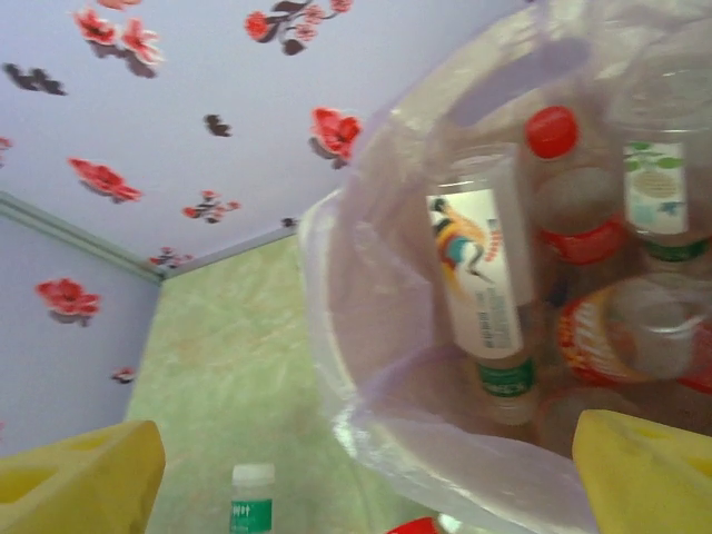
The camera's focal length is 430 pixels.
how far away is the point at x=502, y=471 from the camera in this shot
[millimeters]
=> About 155 millimeters from the camera.
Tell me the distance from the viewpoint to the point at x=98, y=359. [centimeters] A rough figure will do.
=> 87 centimeters, roughly.
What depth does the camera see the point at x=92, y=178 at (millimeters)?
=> It's about 726 millimeters away.
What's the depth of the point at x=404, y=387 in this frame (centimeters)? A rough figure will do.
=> It's 23 centimeters away.
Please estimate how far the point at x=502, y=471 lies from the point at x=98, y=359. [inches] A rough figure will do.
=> roughly 36 inches
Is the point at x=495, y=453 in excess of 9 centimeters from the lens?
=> Yes.
